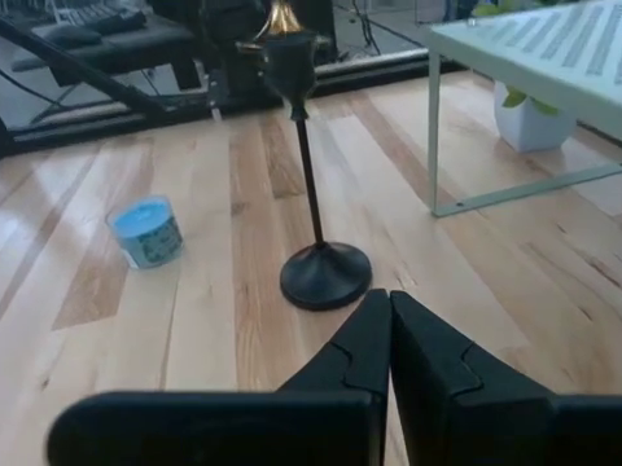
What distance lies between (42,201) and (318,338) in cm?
39.0

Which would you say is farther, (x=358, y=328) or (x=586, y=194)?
(x=586, y=194)

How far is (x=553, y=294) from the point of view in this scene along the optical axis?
10.51 inches

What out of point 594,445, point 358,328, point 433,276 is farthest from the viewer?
point 433,276

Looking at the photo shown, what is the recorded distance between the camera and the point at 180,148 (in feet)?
1.85

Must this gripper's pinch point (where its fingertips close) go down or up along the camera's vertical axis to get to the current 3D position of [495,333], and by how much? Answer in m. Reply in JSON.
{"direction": "down", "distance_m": 0.043}

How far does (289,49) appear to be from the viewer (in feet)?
0.71

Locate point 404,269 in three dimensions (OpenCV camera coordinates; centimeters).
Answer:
(7.0, 2.8, 31.0)

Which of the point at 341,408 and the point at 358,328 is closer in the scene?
the point at 341,408

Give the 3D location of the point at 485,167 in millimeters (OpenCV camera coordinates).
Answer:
(176, -66, 411)

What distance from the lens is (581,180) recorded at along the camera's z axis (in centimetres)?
36.6

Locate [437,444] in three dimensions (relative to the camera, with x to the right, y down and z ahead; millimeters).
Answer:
(20, 33, 64)

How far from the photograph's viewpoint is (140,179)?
50.8cm

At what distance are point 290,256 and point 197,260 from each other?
0.08 m

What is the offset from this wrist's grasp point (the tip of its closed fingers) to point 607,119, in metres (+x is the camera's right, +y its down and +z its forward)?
(0.087, -0.060, 0.036)

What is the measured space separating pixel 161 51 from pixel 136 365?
82.8 centimetres

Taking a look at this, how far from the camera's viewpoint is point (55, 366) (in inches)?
11.38

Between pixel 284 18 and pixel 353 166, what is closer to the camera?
pixel 284 18

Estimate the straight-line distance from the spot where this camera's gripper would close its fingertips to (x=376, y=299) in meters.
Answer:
0.01

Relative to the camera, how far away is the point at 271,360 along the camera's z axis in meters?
0.26

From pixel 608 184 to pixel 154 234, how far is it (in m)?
0.39

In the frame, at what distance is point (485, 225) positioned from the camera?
1.102 ft

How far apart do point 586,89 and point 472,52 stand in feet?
0.29

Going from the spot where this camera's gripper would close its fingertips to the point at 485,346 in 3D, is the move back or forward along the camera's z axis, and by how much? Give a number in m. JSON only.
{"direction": "forward", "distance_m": 0.136}

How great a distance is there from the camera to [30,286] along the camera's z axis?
367 mm

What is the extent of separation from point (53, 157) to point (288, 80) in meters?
0.51

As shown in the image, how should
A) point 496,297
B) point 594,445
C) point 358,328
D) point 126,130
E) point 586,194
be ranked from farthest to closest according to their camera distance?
point 126,130 > point 586,194 > point 496,297 > point 358,328 > point 594,445
